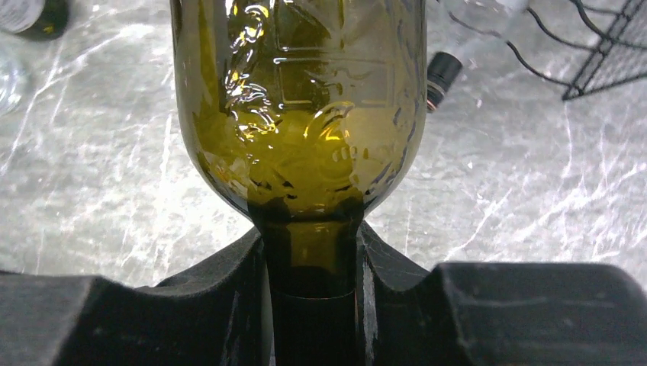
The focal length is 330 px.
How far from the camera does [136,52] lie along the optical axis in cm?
37.1

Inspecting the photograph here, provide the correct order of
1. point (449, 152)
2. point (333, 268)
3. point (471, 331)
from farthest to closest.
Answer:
1. point (449, 152)
2. point (333, 268)
3. point (471, 331)

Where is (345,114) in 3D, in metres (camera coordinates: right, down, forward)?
(0.004, -0.019, 0.095)

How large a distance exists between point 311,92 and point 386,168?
33 mm

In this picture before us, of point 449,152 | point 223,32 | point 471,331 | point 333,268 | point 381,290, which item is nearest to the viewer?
point 471,331

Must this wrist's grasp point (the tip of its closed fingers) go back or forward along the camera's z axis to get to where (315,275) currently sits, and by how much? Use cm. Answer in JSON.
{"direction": "back", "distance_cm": 3.7}

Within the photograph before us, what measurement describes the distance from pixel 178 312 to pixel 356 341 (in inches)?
3.43

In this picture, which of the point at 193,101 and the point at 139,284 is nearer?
the point at 193,101

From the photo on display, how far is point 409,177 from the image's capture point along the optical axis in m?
0.364

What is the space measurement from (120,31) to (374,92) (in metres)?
0.398

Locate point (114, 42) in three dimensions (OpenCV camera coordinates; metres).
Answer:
(-0.245, -0.158, 0.372)

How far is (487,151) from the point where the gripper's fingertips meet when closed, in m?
0.278

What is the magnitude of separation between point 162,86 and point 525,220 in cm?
43.0

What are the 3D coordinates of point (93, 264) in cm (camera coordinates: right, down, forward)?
(-28.2, 10.0, 39.2)

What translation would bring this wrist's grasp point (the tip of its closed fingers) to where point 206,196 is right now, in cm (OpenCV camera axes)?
(-13.5, -0.2, 22.9)

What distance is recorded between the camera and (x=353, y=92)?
94 mm

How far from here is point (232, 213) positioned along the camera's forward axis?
1.239 ft

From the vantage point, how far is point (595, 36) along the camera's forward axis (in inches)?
13.47

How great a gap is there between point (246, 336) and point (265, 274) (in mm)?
27

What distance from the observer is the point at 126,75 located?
0.374 metres

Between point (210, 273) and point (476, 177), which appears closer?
point (210, 273)

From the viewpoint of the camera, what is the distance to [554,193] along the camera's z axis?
356 millimetres

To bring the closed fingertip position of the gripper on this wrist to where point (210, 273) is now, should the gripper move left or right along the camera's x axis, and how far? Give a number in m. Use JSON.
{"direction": "left", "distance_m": 0.024}

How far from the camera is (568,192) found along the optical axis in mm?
356

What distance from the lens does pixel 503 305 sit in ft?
0.103

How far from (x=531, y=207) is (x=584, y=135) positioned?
9.4 cm

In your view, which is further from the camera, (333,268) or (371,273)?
(333,268)
